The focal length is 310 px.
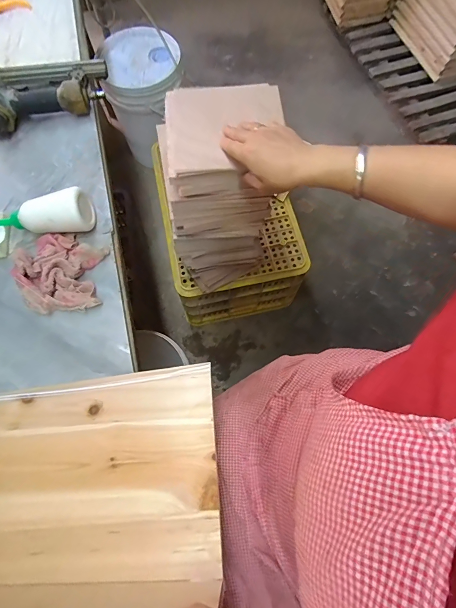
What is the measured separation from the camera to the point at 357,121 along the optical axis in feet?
4.895

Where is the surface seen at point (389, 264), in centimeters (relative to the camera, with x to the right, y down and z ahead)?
(60.9, -14.7, 117.1)

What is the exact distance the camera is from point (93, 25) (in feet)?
4.370

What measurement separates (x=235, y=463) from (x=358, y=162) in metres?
0.435

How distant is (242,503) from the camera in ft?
1.450

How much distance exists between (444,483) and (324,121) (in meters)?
1.747

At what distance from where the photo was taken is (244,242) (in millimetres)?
699

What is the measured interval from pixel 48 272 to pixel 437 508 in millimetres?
490

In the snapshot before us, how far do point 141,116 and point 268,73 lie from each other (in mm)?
831

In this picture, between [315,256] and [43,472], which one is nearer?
[43,472]

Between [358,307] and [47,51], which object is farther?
[358,307]

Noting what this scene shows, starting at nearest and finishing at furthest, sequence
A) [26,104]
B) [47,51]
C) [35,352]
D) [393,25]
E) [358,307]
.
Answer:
[35,352]
[26,104]
[47,51]
[358,307]
[393,25]

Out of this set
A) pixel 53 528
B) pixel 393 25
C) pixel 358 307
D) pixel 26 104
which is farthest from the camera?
pixel 393 25

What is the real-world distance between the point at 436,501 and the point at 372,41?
1.946 meters

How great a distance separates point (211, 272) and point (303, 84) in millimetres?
1323

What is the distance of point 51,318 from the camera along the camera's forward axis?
1.510 feet

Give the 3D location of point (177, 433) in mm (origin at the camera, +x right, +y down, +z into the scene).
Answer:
(-64, 163, 391)

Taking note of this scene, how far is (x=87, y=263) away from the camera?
1.556 ft

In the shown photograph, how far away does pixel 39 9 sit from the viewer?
2.253 ft

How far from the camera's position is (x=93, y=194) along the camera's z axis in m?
0.527

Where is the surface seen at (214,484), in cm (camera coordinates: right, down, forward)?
(-1.6, 21.6, 37.3)

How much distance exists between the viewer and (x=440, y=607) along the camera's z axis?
129 mm

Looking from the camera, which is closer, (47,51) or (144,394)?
(144,394)
